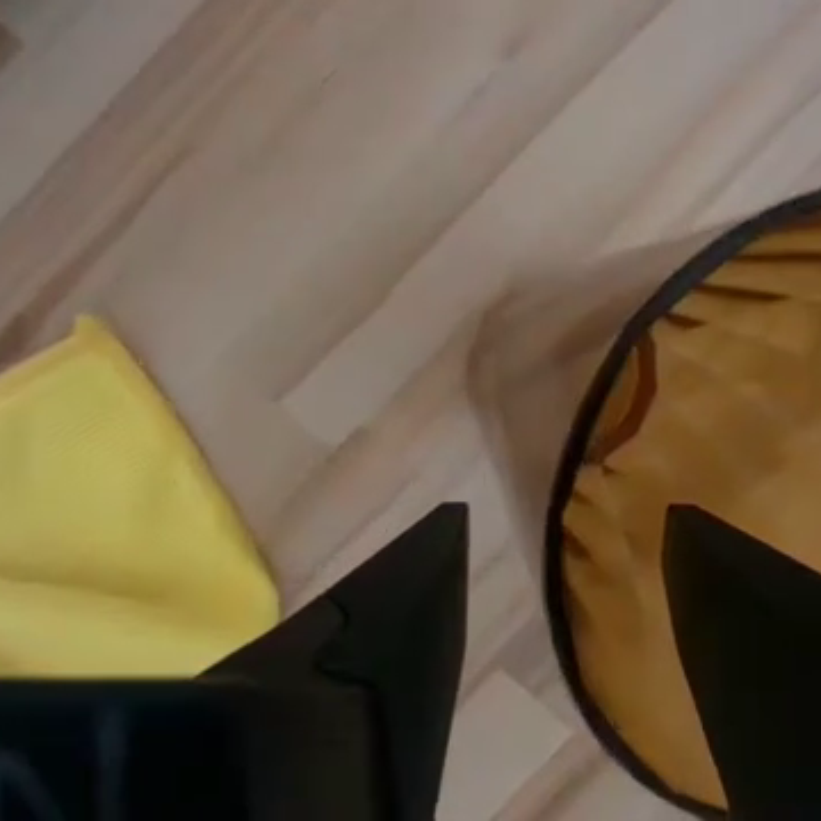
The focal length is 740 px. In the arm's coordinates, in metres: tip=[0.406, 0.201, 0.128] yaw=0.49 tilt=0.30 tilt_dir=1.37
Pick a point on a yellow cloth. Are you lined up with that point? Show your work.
Yellow cloth: pixel (26, 546)
Where the gripper would land: (461, 427)
Offset right in the image: about -0.132 m
Offset up in the image: about -0.031 m
Image right, in the arm's axes = (cos(yaw), sin(yaw)) = (cos(0.49), sin(0.49)) = (0.882, 0.471)
Image up, in the arm's axes = (-sin(yaw), cos(yaw)) = (-0.471, 0.882)
Move = offset right * image right + offset up * image up = -0.132 * (0.882, 0.471) + (-0.031) * (-0.471, 0.882) = (-0.102, -0.090) m
Target = tip + move = (0.406, 0.201) + (-0.102, -0.090) = (0.304, 0.111) m
Distance to move = sqrt((-0.102)^2 + (-0.090)^2) = 0.136 m
Lined up (within 0.02 m)? 0.136 >= 0.02, so no
